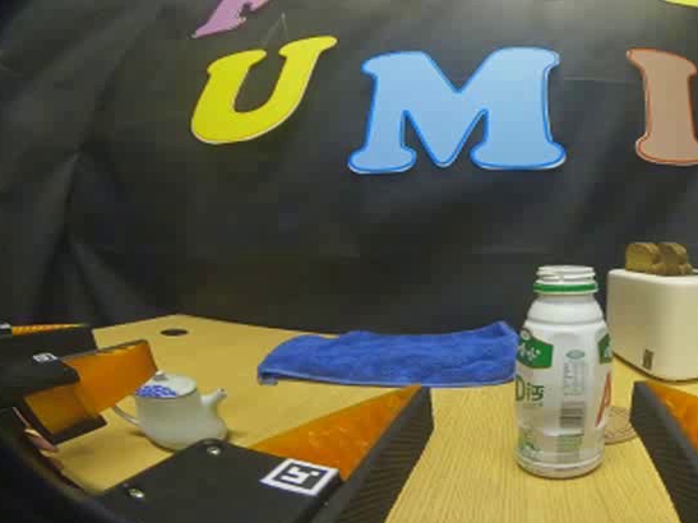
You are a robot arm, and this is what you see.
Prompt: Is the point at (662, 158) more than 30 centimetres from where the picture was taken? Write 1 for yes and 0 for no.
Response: 1

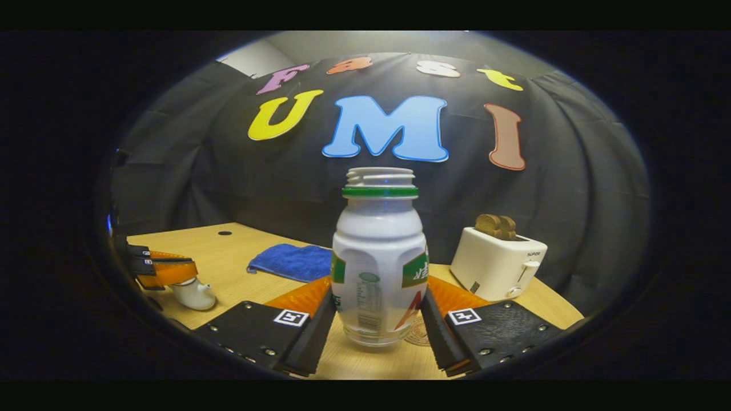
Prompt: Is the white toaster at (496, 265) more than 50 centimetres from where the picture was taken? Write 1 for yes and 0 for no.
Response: 0

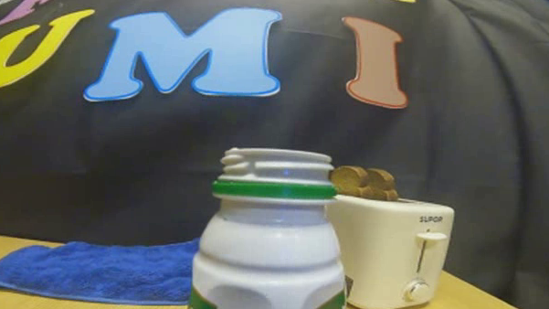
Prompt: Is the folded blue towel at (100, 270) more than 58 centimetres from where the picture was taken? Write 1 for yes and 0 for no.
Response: 0

